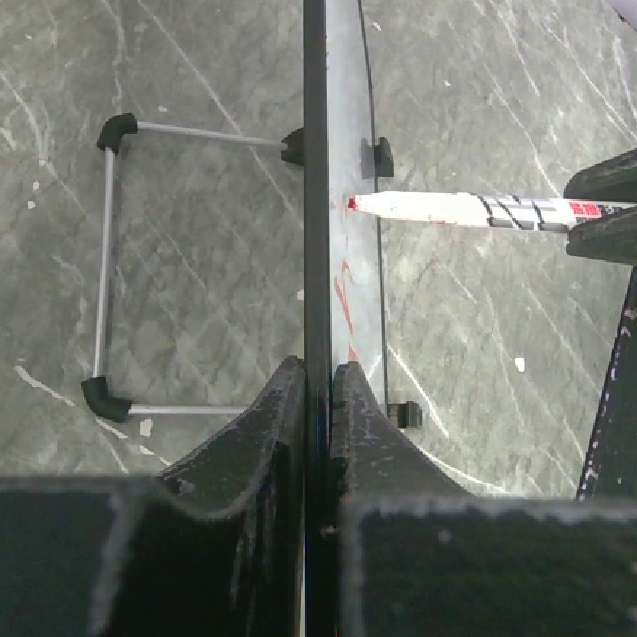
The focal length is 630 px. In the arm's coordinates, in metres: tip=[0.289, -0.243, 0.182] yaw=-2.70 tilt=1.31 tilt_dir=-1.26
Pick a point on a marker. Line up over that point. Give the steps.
Marker: pixel (441, 208)
Spot straight below the gripper: (169, 462)
Error right in the image ≈ 0.030 m
Error up in the image ≈ 0.049 m
Image right, in the arm's axes = (cos(yaw), sin(yaw)) = (cos(-2.70), sin(-2.70)) = (-0.904, -0.427)
Image up, in the arm's axes = (-sin(yaw), cos(yaw)) = (0.427, -0.904)
Move = error right * image right + error up * image up = 0.030 * (-0.904, -0.427) + 0.049 * (0.427, -0.904) = (-0.006, -0.057) m
Goal = tip + move = (0.289, -0.243) + (-0.006, -0.057) = (0.283, -0.300) m
Distance to move = sqrt((-0.006)^2 + (-0.057)^2) = 0.057 m
Already lined up (within 0.02 m)? 0.057 >= 0.02, so no
